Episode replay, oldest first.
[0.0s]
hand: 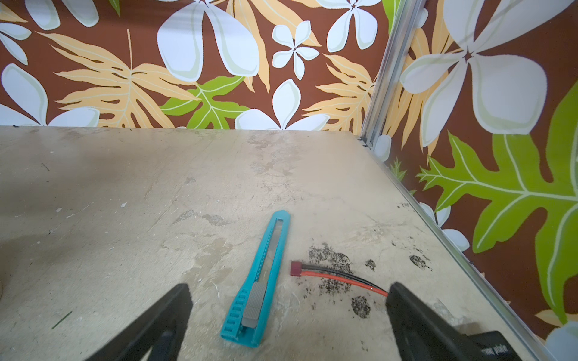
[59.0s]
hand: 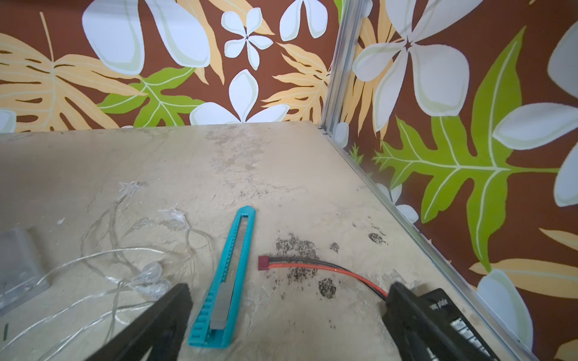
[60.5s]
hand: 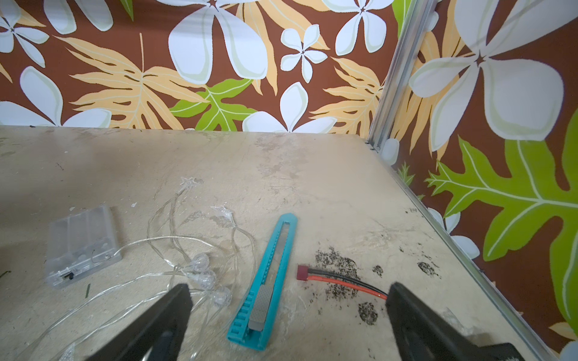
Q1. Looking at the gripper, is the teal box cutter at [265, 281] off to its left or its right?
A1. left

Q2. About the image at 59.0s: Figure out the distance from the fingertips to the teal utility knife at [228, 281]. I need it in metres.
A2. 0.122 m

